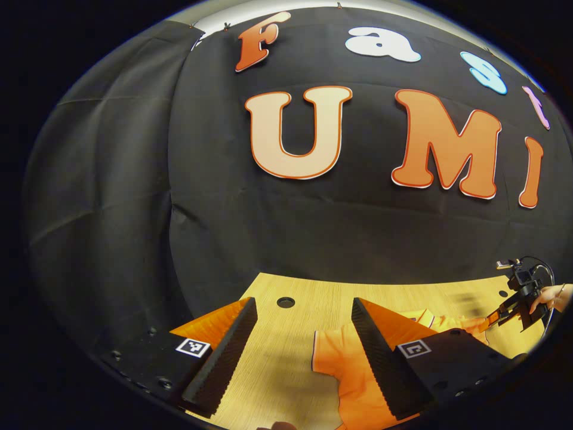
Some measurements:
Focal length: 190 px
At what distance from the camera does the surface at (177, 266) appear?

Around 62 centimetres.

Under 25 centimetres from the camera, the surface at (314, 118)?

no

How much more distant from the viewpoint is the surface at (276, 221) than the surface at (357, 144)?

Close to 18 centimetres.

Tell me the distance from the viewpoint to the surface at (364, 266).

About 56 centimetres from the camera.

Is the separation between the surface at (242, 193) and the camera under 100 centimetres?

yes

